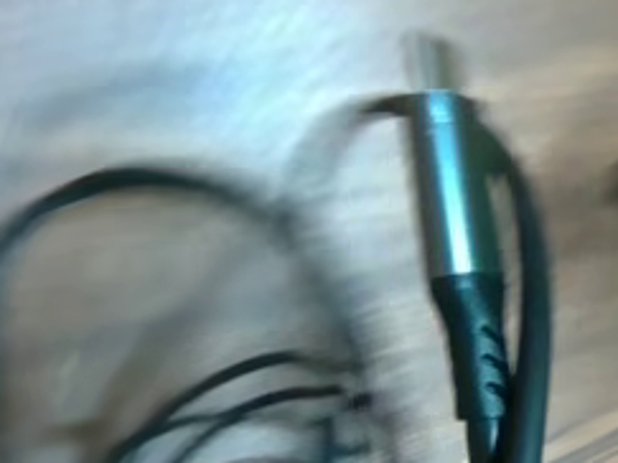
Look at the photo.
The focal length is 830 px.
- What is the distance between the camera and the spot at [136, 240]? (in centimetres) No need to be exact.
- The camera is 32 cm from the spot at [136, 240].
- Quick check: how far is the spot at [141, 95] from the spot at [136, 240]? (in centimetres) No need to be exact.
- I get 5 cm.
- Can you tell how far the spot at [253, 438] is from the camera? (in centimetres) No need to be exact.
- The camera is 33 cm from the spot at [253, 438].
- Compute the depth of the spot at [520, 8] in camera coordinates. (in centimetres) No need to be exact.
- About 33 cm.
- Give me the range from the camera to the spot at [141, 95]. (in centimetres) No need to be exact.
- I'd estimate 32 cm.
